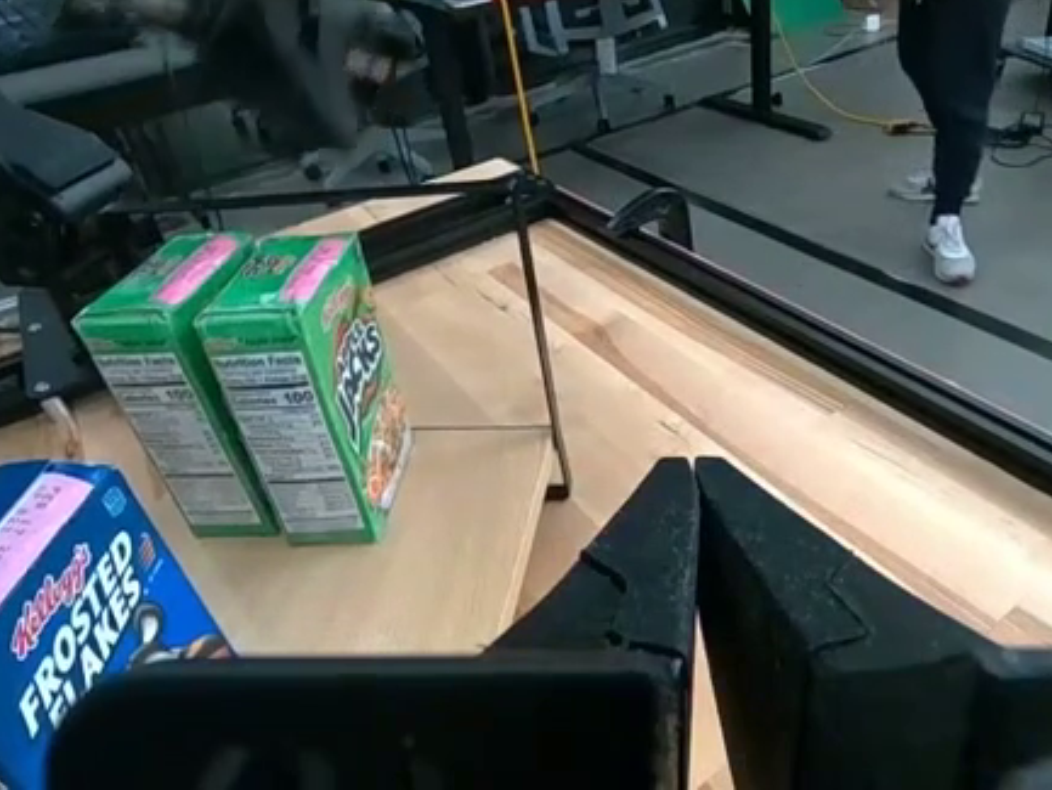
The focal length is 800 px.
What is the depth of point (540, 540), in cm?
41.2
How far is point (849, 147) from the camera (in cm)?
303.9
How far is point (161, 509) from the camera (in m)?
0.389
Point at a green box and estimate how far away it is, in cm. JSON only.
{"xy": [137, 319], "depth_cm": 30.6}
